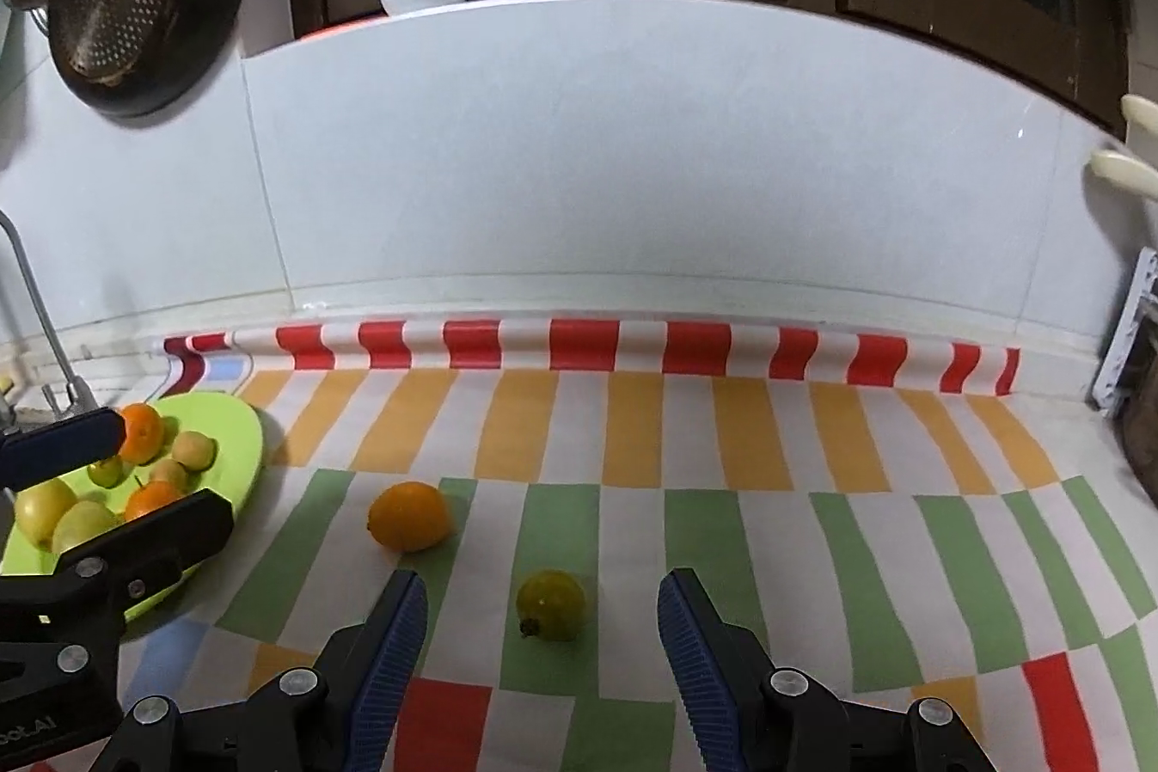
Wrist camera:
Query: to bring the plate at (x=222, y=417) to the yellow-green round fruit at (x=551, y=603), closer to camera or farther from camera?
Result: closer
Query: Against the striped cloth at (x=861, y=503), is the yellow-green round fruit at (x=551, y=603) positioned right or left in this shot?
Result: left
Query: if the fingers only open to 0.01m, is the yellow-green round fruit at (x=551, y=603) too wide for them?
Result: yes
